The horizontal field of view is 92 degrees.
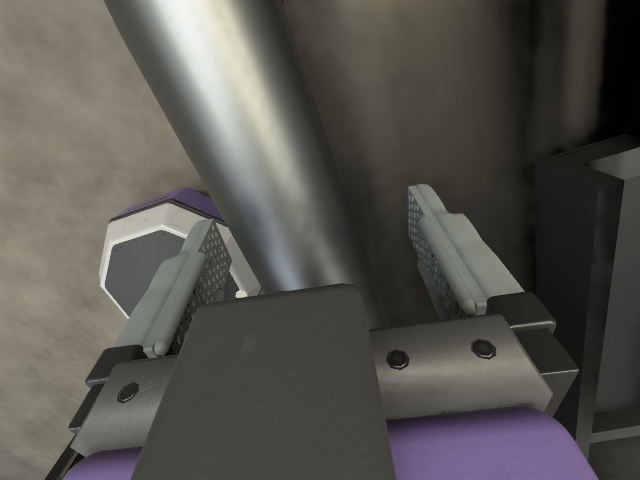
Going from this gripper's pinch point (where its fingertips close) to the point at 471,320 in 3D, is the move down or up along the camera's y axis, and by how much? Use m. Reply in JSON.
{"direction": "down", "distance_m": 0.025}

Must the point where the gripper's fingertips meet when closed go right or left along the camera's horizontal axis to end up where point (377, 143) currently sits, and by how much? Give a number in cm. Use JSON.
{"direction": "right", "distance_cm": 3.4}

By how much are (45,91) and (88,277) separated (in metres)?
0.685

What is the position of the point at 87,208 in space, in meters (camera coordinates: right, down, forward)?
(-0.830, -0.112, 1.105)

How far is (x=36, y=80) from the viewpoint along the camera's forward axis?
913 millimetres

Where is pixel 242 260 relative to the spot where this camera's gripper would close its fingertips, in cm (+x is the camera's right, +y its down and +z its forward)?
(-23.6, 7.1, 80.0)

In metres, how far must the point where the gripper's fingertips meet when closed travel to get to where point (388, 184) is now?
0.053

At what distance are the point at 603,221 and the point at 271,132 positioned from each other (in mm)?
151

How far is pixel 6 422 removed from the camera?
1.714m

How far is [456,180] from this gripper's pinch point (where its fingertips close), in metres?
0.088

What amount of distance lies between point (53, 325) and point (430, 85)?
5.882 ft

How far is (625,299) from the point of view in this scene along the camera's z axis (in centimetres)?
21.1

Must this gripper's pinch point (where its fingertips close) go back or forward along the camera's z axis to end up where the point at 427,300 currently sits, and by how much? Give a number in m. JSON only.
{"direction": "forward", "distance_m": 0.060}

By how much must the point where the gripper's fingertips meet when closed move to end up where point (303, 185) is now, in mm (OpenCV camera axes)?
(-3, -14, -35)

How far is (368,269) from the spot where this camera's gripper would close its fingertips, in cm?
3.7

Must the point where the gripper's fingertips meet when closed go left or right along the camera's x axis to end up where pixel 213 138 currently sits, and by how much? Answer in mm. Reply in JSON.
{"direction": "left", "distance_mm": 35}

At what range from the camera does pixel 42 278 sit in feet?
4.104

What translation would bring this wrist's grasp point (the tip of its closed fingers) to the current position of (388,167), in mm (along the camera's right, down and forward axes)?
(42, -33, 16)

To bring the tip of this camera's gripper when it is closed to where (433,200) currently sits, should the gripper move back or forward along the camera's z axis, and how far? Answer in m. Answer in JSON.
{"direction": "back", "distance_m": 0.027}

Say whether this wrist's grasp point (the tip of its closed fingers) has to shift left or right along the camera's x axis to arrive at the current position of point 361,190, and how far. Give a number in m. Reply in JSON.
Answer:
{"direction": "right", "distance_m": 0.027}
